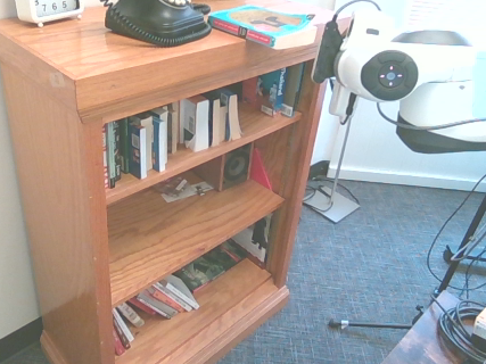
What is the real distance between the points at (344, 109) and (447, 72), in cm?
19.1
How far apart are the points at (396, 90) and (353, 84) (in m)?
0.063
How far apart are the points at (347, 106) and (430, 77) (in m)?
0.176
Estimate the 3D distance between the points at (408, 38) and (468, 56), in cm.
8.2
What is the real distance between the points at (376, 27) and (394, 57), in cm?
15.4
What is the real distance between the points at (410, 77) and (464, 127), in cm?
11.9
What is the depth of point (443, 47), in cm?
62.1
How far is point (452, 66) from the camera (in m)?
0.618
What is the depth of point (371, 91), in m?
0.621
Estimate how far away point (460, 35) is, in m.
0.627
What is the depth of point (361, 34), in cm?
73.5
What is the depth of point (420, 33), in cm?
63.8
